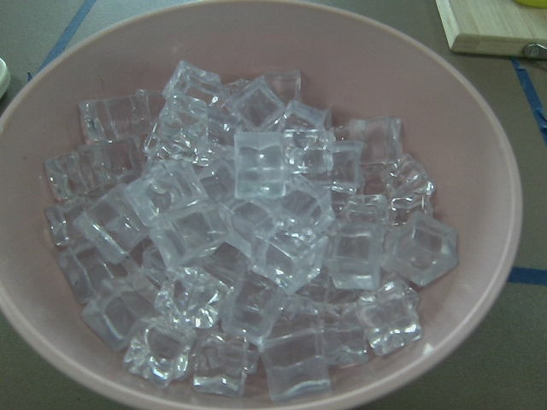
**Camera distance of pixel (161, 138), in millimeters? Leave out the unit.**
195

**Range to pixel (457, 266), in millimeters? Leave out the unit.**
163

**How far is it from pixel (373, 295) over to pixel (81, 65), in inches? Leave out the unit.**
6.8

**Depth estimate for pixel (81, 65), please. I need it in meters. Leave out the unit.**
0.191

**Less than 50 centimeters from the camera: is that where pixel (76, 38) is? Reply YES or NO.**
YES

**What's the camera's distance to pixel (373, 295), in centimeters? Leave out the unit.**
16.9

